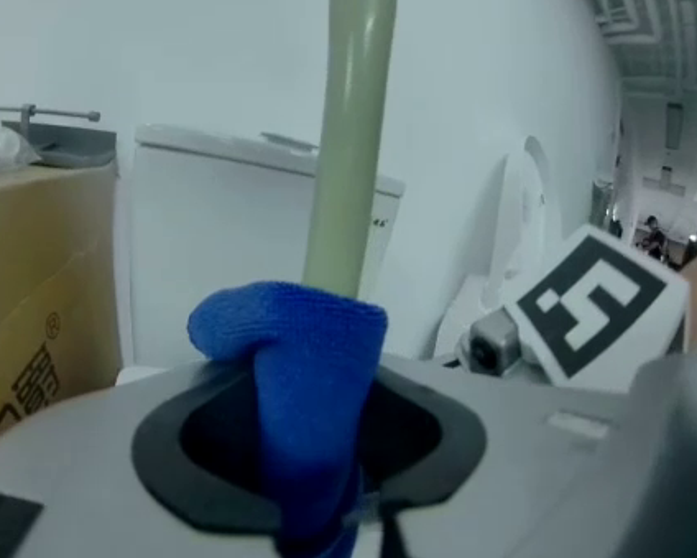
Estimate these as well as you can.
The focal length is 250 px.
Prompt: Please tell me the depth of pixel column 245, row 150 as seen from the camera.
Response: Roughly 22.4 centimeters

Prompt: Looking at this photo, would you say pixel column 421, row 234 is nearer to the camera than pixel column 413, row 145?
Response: No

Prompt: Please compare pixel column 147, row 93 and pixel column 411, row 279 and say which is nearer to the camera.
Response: Pixel column 147, row 93

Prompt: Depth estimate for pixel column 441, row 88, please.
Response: Roughly 53.2 centimeters

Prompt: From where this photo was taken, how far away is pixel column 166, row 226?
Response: Roughly 22.6 centimeters

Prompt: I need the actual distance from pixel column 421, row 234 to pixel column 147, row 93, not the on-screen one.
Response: Roughly 74.4 centimeters

